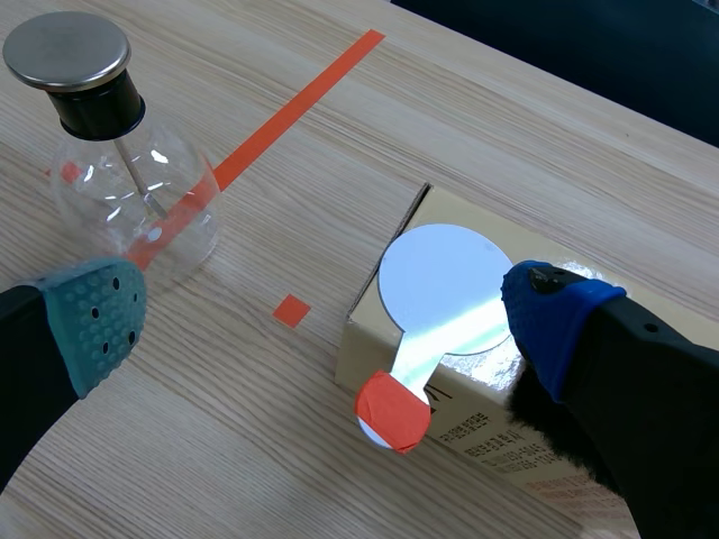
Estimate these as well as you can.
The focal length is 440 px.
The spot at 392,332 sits twenty centimetres from the camera.
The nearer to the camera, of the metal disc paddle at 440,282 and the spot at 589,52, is the metal disc paddle at 440,282.
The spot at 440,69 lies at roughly forty-six centimetres from the camera.
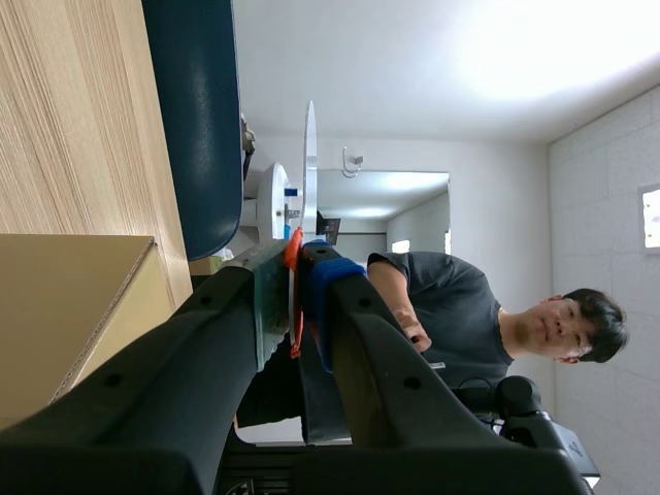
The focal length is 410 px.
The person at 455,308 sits one hundred eight centimetres from the camera.
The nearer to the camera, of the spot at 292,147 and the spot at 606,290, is the spot at 606,290.
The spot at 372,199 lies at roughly three hundred ten centimetres from the camera.
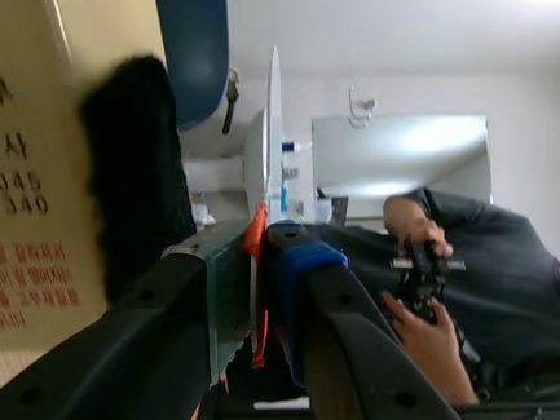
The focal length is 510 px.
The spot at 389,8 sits two hundred four centimetres from the camera.
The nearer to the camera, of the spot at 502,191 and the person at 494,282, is the person at 494,282.
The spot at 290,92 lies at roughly two hundred sixty-seven centimetres from the camera.
